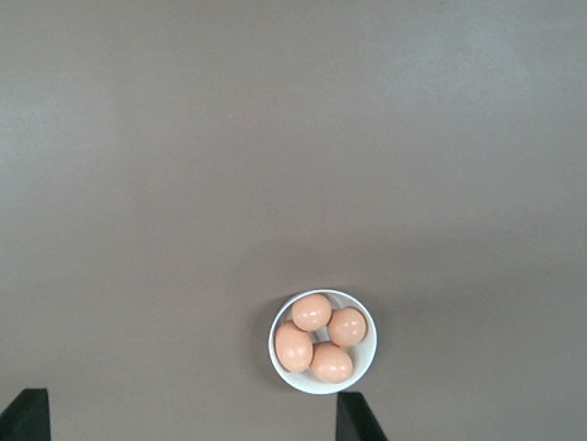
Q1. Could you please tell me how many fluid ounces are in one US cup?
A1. Eight US fluid ounces.

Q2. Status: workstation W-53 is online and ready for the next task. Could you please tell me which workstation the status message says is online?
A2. The workstation that is online is W-53.

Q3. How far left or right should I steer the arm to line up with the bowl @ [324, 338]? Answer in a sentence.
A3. The lateral offset of the bowl @ [324, 338] from the gripper fingertips is 123 mm right.

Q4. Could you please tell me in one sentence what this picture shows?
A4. The picture shows a small white bowl holding four brown eggs on a plain grey-brown surface, with dark gripper fingers at the bottom edge.

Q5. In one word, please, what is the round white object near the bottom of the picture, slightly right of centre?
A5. Bowl

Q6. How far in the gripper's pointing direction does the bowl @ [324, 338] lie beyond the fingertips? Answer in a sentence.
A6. The approach depth from the fingertips to the bowl @ [324, 338] is about 384 mm.

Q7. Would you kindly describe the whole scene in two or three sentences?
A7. A plain grey-brown surface fills most of the view, and it is largely empty. Near the bottom, a little right of centre, a round white bowl contains four brown eggs. Two dark gripper fingers reach in from the bottom edge, one at the left corner and one just below the bowl.

